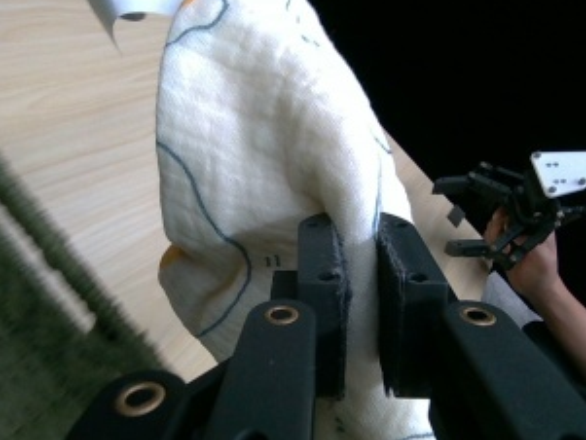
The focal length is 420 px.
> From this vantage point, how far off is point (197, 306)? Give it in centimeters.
14.7 cm
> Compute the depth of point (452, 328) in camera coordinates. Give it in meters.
0.067 m
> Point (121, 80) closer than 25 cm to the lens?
no
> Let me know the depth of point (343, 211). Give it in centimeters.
9.4 cm
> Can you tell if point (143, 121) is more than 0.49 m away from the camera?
no
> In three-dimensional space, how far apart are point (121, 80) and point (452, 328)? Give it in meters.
0.396 m
